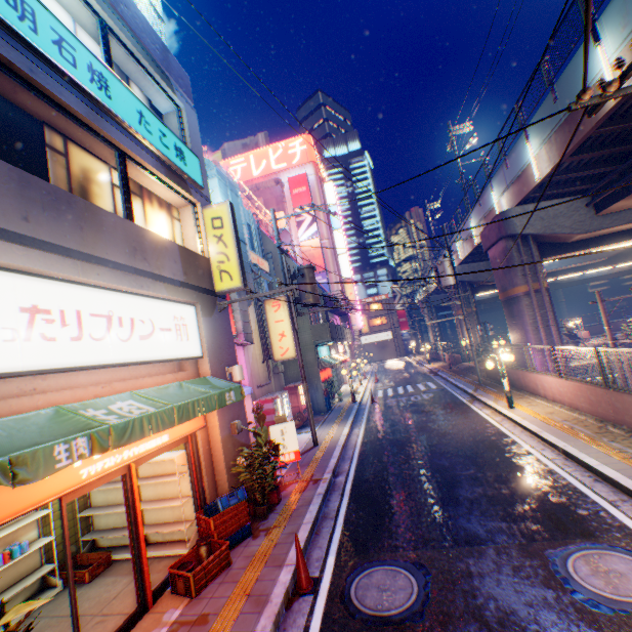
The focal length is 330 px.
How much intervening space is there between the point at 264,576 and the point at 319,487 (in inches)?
137

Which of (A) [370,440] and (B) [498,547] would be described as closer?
(B) [498,547]

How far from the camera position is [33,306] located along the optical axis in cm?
428

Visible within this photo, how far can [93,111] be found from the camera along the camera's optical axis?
19.6 feet

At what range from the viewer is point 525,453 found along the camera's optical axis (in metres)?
9.11

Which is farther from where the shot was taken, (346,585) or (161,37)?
(161,37)

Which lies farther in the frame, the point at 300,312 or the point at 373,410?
the point at 373,410

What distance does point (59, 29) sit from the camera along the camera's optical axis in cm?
551

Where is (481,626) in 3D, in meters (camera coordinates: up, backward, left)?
(-3.97, -4.15, -2.12)

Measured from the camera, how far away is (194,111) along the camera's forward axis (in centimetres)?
1026

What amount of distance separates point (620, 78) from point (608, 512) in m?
6.92

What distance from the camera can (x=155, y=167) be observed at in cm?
751

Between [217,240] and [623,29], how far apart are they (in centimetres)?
1275

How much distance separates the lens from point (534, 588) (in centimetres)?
458

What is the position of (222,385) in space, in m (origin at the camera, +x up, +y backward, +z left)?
(-1.62, -7.57, 2.17)

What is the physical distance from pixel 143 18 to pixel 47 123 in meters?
4.97

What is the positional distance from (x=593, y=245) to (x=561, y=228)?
2.68 metres

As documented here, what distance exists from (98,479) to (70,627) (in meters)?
2.62

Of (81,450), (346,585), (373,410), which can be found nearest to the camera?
(81,450)

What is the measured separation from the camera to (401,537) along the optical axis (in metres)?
6.34

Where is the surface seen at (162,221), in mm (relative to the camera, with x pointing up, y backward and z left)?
(2414, -8413, 3941)

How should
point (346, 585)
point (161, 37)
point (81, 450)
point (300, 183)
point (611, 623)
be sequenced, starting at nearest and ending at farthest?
point (81, 450)
point (611, 623)
point (346, 585)
point (161, 37)
point (300, 183)

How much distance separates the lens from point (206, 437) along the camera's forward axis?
7697 mm
